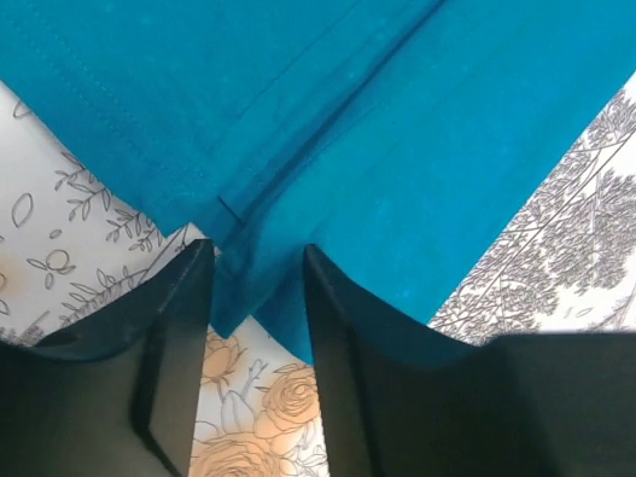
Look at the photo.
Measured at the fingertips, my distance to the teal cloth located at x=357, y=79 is 6.5 centimetres.
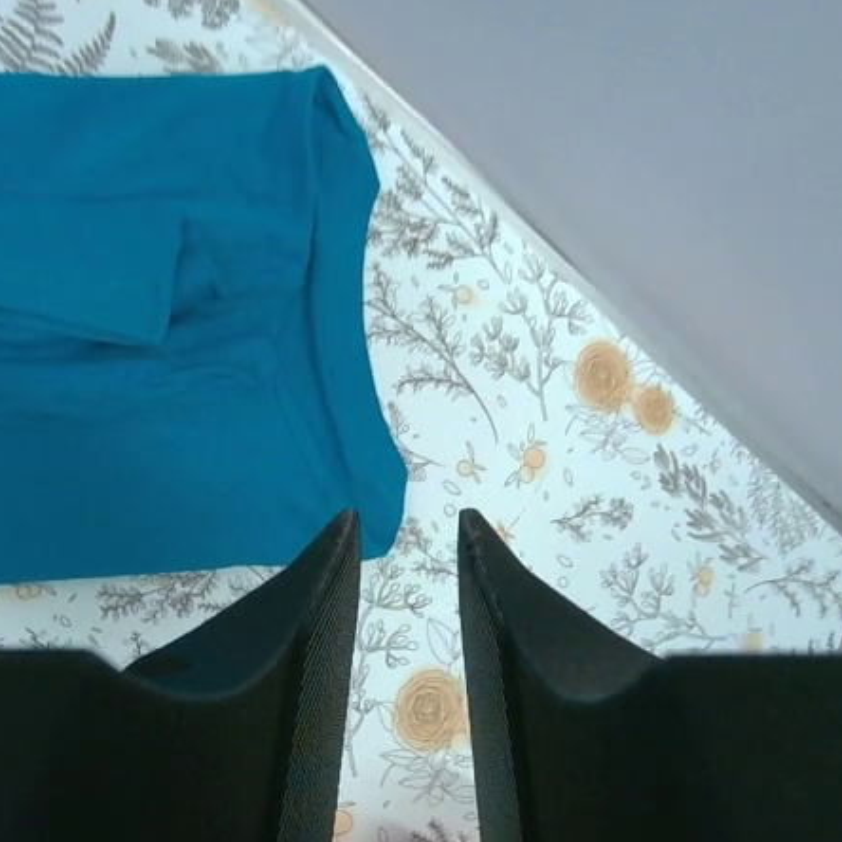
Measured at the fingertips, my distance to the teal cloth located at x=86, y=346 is 21.2 centimetres.
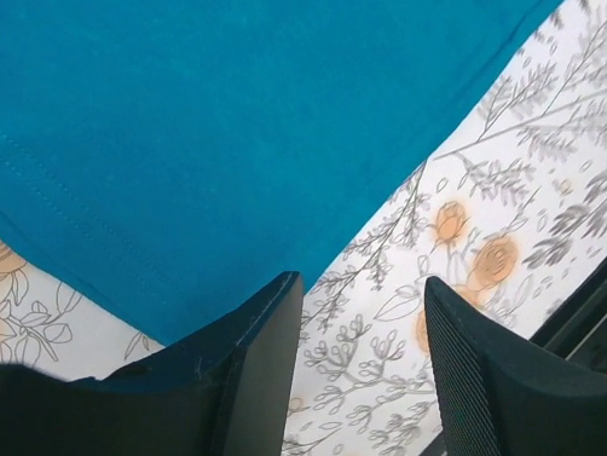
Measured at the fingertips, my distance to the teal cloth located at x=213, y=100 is 8.9 centimetres.
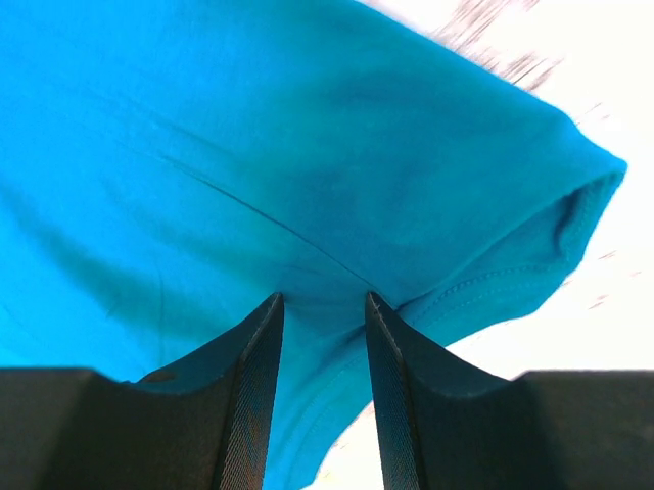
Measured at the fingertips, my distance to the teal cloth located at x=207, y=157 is 6.5 centimetres.
